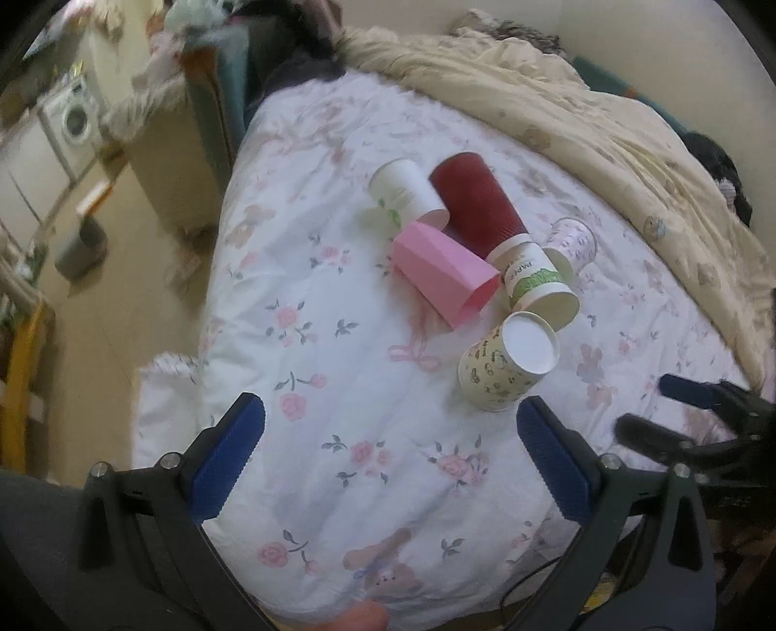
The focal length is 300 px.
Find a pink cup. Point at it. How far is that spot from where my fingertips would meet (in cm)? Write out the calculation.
Where the fingertips would meet: at (389, 389), depth ≈ 13.1 cm
Pink cup: at (456, 281), depth ≈ 24.0 cm
Ahead = object depth - fingertip depth = 24.0 - 13.1 = 10.9 cm
Right of the fingertips ≈ 5.5 cm
Down from the fingertips ≈ -5.9 cm
Total distance = √(ahead² + right² + down²) = √(10.9² + 5.5² + (-5.9)²) = 13.6 cm
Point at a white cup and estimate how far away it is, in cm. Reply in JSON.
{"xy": [505, 364], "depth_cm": 20.2}
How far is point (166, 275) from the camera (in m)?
0.809
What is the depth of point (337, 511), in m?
0.174
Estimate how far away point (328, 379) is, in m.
0.231
